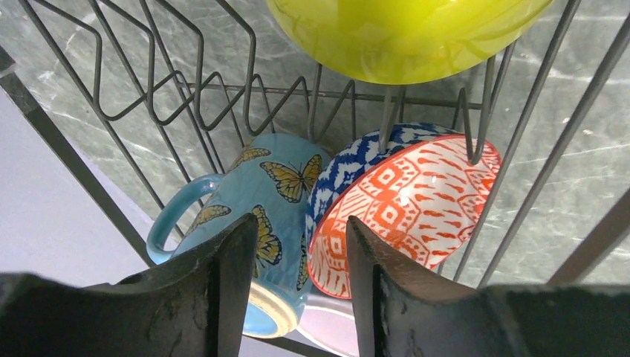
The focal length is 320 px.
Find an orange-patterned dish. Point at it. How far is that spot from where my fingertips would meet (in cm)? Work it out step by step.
Where the fingertips would meet: at (301, 218), depth ≈ 14.9 cm
Orange-patterned dish: at (416, 198), depth ≈ 22.2 cm
Ahead = object depth − fingertip depth = 22.2 − 14.9 = 7.3 cm
Right of the fingertips ≈ 7.7 cm
Down from the fingertips ≈ -0.5 cm
Total distance = √(ahead² + right² + down²) = √(7.3² + 7.7² + (-0.5)²) = 10.6 cm
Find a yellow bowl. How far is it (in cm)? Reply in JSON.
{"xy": [388, 41], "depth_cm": 9.2}
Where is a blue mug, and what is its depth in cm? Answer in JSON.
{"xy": [263, 187], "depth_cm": 19.3}
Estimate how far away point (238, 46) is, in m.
0.220
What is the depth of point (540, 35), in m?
0.158
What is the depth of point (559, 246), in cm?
25.3
